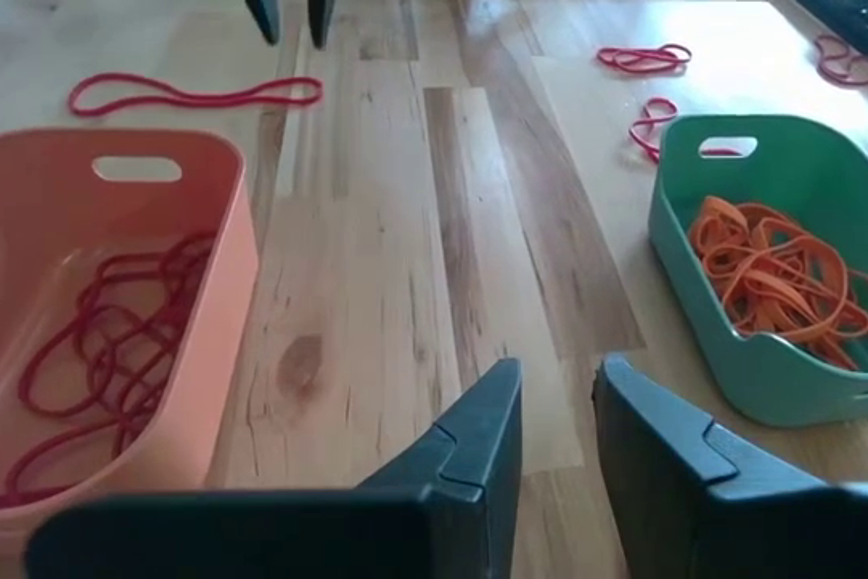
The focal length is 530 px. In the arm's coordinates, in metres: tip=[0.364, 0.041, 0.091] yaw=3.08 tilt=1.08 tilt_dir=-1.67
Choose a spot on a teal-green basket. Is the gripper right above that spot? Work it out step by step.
Teal-green basket: pixel (827, 274)
Going straight down, the gripper lands at: (521, 532)
Gap right in the picture ≈ 0.143 m
Gap up in the picture ≈ 0.112 m
Picture right, in the arm's axes = (cos(yaw), sin(yaw)) = (cos(3.08), sin(3.08)) = (-0.998, 0.062)
Picture up, in the arm's axes = (-sin(yaw), cos(yaw)) = (-0.062, -0.998)
Move = gap right * picture right + gap up * picture up = 0.143 * (-0.998, 0.062) + 0.112 * (-0.062, -0.998) = (-0.150, -0.103) m
Goal = tip + move = (0.364, 0.041) + (-0.150, -0.103) = (0.214, -0.062) m
Distance to move = sqrt((-0.150)^2 + (-0.103)^2) = 0.182 m
Lined up (within 0.02 m)? 0.182 >= 0.02, so no
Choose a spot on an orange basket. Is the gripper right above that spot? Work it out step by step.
Orange basket: pixel (103, 306)
Going straight down, the gripper lands at: (521, 532)
Gap right in the picture ≈ -0.178 m
Gap up in the picture ≈ 0.081 m
Picture right, in the arm's axes = (cos(yaw), sin(yaw)) = (cos(3.08), sin(3.08)) = (-0.998, 0.062)
Picture up, in the arm's axes = (-sin(yaw), cos(yaw)) = (-0.062, -0.998)
Move = gap right * picture right + gap up * picture up = -0.178 * (-0.998, 0.062) + 0.081 * (-0.062, -0.998) = (0.173, -0.092) m
Goal = tip + move = (0.364, 0.041) + (0.173, -0.092) = (0.537, -0.051) m
Distance to move = sqrt(0.173^2 + (-0.092)^2) = 0.196 m
Lined up (within 0.02 m)? 0.196 >= 0.02, so no
